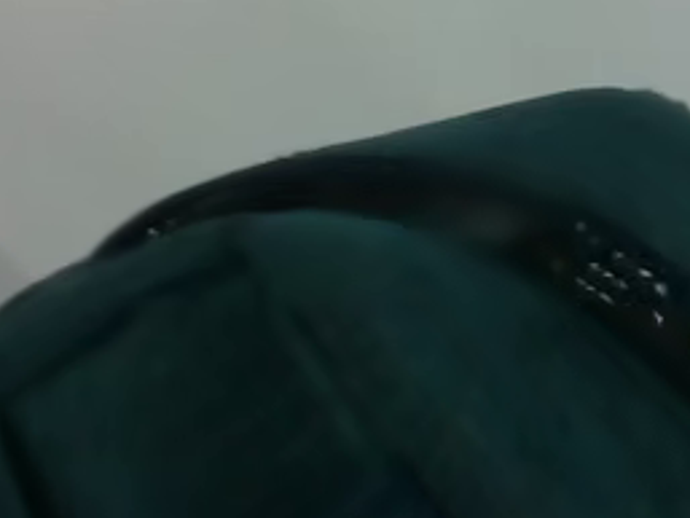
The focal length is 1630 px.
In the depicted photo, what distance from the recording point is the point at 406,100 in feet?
1.572

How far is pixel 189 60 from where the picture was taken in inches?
17.15

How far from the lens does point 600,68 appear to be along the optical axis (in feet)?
1.781

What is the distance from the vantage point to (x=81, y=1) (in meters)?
0.423

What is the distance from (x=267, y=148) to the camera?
0.438 metres

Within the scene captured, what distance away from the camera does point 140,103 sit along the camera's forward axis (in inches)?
16.49

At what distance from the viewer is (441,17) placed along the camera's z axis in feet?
1.658

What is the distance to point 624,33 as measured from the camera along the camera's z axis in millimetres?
560

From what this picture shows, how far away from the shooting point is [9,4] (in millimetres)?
409
